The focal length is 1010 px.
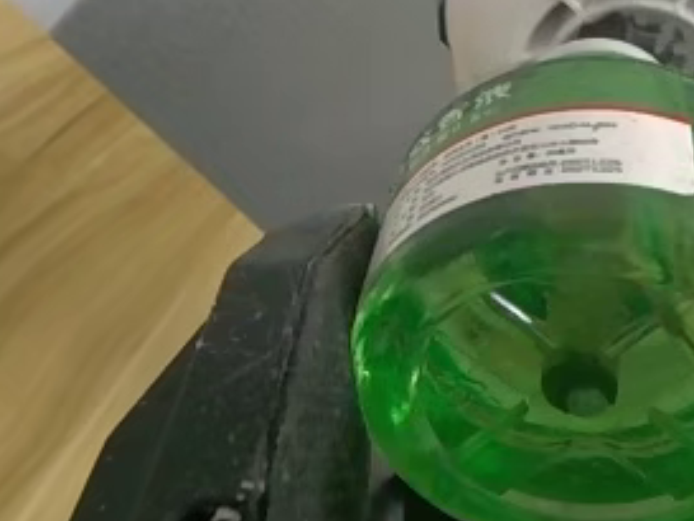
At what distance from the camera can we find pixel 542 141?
8.9cm

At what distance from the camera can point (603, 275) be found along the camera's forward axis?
8.2 cm

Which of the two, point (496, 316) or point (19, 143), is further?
point (19, 143)

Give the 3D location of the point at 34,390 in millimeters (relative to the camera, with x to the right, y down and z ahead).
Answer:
(-120, 49, 425)

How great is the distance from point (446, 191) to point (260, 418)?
0.031 metres

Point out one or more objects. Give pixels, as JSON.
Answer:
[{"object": "clear green plastic liquid bottle", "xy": [591, 313]}]

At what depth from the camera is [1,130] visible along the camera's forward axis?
1.671 ft

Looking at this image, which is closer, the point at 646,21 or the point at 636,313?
the point at 636,313

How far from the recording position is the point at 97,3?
82.3cm

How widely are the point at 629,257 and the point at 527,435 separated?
0.024 metres

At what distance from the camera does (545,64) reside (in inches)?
3.99

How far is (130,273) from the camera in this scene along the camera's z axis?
510 millimetres

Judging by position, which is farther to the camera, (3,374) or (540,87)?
(3,374)

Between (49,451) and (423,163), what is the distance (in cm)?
34.3

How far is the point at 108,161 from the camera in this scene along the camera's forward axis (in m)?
0.556

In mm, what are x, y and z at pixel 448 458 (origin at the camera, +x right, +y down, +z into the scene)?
(10, 19, 98)

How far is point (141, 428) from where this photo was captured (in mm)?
71
